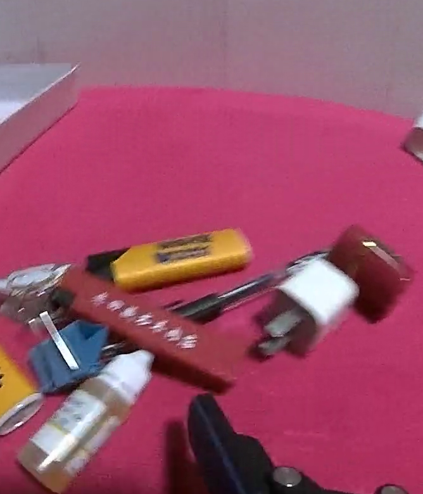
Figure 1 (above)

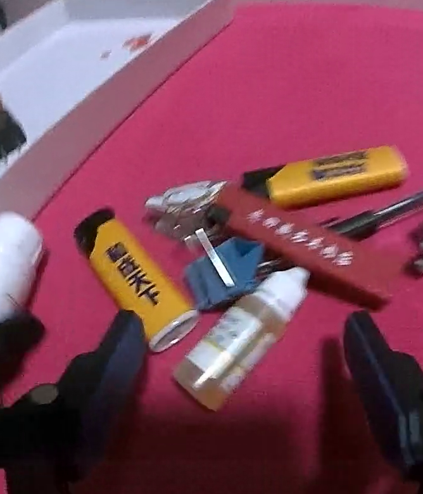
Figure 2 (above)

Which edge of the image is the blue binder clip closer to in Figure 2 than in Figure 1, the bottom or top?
Top

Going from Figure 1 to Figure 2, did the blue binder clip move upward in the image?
Yes

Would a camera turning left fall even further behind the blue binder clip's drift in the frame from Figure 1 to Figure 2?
Yes

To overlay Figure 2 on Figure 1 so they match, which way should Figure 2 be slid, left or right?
Left

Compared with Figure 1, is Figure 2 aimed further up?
No

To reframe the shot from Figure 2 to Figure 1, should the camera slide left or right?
Right

